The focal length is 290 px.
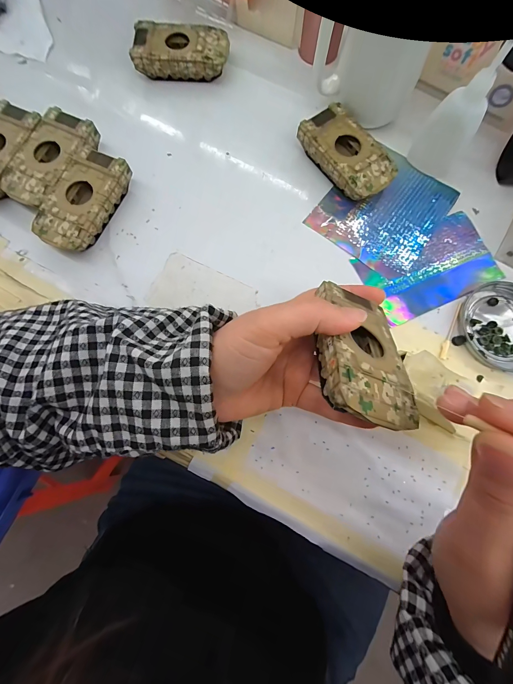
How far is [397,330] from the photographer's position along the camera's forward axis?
0.256 metres

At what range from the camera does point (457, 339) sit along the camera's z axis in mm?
255

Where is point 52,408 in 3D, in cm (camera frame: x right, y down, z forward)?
(-12.7, 4.1, 18.1)

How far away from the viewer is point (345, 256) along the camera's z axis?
10.74 inches

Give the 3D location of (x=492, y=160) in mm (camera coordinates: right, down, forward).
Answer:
(238, -183, 295)

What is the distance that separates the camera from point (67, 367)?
17.2cm

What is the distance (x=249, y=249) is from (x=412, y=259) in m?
0.153

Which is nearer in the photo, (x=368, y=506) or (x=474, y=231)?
(x=368, y=506)

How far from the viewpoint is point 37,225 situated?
0.256m

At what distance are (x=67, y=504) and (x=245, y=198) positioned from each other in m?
0.854

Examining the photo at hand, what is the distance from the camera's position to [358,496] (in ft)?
0.754

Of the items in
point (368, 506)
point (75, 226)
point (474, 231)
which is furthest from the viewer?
point (474, 231)

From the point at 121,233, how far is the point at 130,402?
0.193 metres

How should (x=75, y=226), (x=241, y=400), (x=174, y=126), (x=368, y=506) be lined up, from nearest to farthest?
(x=241, y=400), (x=368, y=506), (x=75, y=226), (x=174, y=126)

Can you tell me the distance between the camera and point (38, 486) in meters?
0.697

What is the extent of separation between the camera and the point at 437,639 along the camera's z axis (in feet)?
0.498

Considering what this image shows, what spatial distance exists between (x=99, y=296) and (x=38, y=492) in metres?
0.704

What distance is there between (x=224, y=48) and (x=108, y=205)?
0.689 feet

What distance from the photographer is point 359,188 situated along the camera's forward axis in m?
0.266

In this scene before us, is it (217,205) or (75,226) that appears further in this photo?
(217,205)

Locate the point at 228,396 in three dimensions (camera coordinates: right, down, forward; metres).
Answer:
(-0.017, 0.032, 0.174)

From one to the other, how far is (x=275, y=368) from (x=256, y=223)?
0.159 metres
